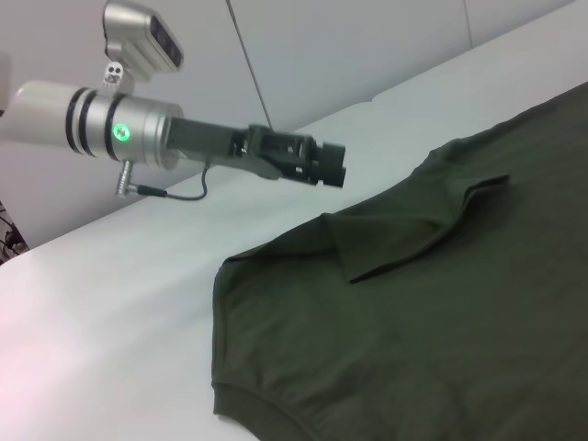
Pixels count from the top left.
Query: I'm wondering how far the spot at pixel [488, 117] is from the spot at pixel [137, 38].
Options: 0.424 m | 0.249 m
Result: 0.424 m
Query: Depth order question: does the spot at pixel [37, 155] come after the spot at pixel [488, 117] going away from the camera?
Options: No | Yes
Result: Yes
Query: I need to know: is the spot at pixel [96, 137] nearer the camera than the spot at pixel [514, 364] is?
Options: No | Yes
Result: No
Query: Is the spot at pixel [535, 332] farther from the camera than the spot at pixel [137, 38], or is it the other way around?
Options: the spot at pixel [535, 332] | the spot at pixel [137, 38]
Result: the spot at pixel [137, 38]
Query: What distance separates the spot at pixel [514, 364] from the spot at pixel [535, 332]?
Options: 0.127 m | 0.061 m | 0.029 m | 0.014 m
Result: 0.029 m
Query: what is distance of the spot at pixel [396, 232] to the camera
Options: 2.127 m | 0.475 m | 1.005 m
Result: 0.475 m
